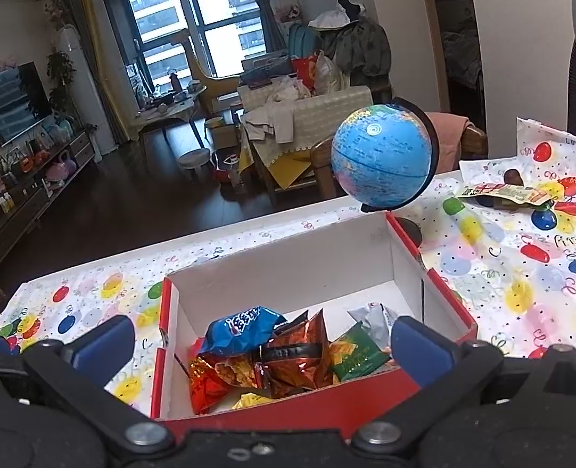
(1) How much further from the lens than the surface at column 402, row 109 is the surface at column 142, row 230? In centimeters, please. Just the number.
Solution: 207.8
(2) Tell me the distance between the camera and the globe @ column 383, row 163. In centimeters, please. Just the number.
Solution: 47.7
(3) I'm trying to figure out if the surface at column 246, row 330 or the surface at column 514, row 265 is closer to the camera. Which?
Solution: surface at column 246, row 330
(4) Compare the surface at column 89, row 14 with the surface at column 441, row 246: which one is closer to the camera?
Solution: surface at column 441, row 246
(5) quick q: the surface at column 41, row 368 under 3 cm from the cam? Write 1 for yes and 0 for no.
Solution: 0
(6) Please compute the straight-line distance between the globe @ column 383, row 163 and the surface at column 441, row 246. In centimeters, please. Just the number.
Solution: 17.0
